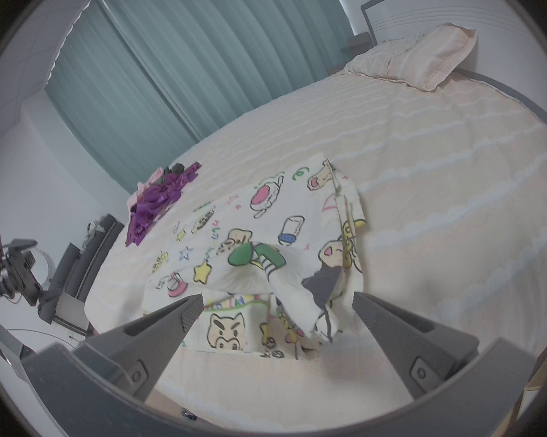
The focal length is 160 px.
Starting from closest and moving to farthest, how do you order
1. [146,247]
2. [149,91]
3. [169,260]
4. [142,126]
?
[169,260]
[146,247]
[149,91]
[142,126]

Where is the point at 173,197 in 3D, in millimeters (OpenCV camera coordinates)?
(-349, -72, 503)

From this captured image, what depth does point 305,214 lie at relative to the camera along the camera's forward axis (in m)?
0.15

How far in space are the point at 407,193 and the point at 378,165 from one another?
0.196 ft

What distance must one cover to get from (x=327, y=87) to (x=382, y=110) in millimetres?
528

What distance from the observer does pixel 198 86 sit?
1.10m

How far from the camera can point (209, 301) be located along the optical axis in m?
0.14

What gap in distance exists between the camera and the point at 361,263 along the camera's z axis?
0.13 meters

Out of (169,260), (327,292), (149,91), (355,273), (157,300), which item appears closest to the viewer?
(327,292)

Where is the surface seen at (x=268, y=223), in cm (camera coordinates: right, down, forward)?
(-0.5, 0.6, 17.0)

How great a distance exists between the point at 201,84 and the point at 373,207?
1.68 metres

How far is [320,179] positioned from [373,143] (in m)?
0.14

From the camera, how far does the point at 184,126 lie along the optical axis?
135.4 centimetres

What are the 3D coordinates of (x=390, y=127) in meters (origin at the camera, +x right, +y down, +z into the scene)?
(0.207, -0.161, 0.219)

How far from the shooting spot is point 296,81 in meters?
1.12

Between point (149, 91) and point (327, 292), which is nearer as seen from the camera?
point (327, 292)

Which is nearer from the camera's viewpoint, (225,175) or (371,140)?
(371,140)

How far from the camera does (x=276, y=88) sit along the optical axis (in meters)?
1.16

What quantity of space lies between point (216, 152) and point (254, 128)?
0.19m

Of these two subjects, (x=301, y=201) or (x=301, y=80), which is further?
(x=301, y=80)

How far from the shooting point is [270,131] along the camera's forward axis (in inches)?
18.64

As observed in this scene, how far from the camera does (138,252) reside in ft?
1.26

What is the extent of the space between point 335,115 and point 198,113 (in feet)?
4.89
